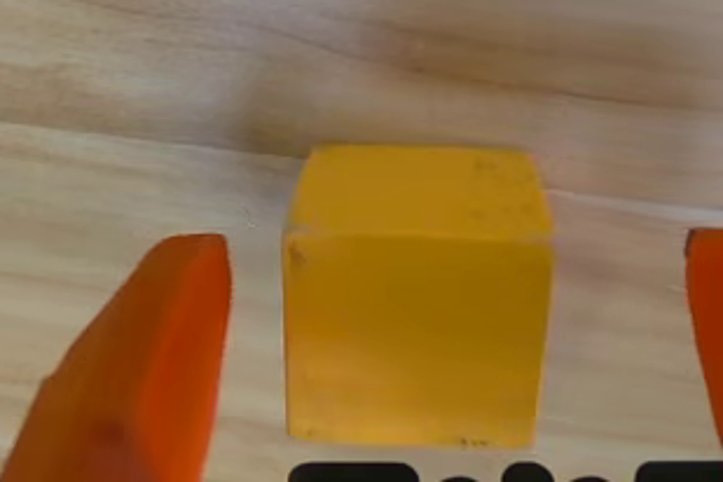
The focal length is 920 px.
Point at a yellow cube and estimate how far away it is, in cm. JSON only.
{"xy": [417, 295], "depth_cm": 13.2}
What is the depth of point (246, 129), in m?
0.17
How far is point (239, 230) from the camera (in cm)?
17.6
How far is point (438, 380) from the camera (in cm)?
13.8
